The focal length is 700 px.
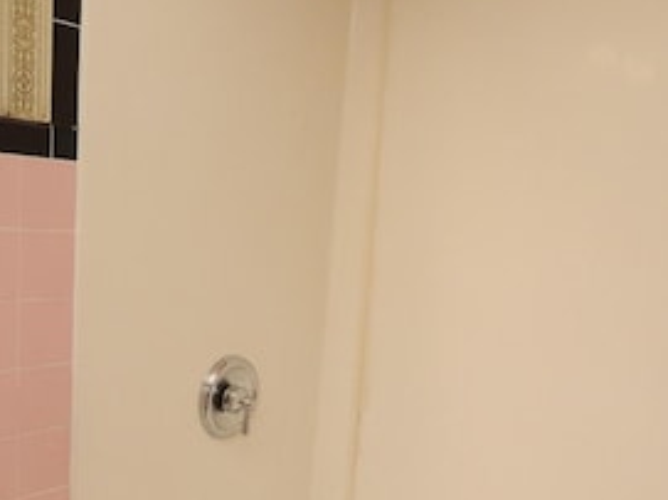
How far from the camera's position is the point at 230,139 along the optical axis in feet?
4.81

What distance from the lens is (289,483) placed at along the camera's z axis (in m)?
1.75

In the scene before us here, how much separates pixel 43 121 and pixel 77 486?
0.66 m

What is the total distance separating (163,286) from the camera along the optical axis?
134 cm

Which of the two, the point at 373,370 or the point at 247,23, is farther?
the point at 373,370

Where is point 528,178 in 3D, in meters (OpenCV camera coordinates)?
(0.38, -0.13, 1.58)

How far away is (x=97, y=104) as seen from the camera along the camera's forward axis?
1.19 meters

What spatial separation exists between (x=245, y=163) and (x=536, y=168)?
1.93 ft

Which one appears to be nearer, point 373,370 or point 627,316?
point 627,316

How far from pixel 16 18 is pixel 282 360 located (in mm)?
954

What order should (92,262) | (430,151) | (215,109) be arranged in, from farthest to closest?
(430,151) > (215,109) > (92,262)

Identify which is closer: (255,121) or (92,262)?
(92,262)

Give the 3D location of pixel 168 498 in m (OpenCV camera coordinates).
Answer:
(-0.35, 0.52, 1.39)

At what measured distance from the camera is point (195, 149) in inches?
54.5

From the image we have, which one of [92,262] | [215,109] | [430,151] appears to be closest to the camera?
[92,262]

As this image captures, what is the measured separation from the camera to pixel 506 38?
1.61 meters

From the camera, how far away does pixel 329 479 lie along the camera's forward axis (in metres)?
1.79

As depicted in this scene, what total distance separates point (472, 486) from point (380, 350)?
37 cm

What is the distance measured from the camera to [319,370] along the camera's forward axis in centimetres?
181

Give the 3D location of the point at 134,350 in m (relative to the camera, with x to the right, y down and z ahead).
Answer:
(-0.38, 0.19, 1.29)

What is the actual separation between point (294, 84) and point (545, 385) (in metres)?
0.84

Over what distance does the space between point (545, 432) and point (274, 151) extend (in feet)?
2.71

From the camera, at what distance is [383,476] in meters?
1.73
